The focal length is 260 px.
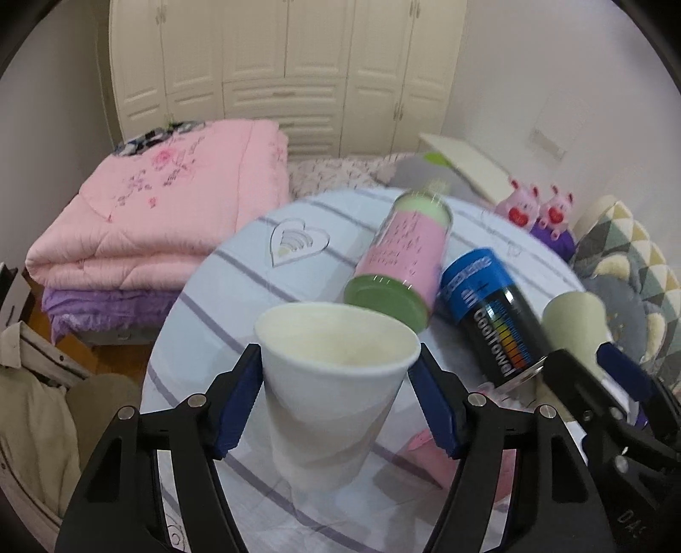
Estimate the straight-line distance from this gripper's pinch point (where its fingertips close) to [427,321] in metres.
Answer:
0.077

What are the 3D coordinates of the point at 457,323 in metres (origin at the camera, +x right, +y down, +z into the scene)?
(0.103, 0.037, 0.203)

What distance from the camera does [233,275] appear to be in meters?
0.232

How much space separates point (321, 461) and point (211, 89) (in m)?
1.831

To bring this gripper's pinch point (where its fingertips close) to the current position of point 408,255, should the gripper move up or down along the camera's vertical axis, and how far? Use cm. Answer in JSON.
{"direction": "up", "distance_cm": 5.2}

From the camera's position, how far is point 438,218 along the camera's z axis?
21.6cm

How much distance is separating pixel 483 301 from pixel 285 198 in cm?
74.0

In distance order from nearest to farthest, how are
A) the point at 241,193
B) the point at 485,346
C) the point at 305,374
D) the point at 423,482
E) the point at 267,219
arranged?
the point at 305,374
the point at 423,482
the point at 485,346
the point at 267,219
the point at 241,193

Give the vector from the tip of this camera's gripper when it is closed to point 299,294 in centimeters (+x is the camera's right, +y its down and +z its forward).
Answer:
(-3.0, -2.3, 9.3)

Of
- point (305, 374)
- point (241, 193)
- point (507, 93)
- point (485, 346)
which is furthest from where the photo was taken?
point (507, 93)

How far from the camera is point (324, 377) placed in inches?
3.27

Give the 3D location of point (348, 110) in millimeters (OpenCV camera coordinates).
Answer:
(92, -1132, 1487)

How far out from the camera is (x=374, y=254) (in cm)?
18.5

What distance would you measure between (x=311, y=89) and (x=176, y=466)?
5.906ft

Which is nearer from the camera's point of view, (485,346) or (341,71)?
(485,346)

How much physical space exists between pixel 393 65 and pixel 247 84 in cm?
94.8

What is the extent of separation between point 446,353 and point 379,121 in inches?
71.72

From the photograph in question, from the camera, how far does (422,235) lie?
0.193 m

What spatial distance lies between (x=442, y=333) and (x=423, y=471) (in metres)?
0.116

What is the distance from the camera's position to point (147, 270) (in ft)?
1.803

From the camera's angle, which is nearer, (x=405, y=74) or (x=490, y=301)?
(x=490, y=301)

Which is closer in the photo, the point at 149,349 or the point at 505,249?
the point at 505,249

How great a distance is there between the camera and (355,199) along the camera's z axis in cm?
32.5

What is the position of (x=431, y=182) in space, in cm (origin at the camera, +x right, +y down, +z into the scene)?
(40.3, -40.6, 99.0)

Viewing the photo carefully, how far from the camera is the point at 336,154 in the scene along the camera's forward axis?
1717 millimetres

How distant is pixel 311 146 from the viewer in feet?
5.375

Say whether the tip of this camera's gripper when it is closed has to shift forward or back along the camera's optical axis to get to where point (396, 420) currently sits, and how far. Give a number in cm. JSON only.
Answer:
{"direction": "forward", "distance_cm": 3.0}
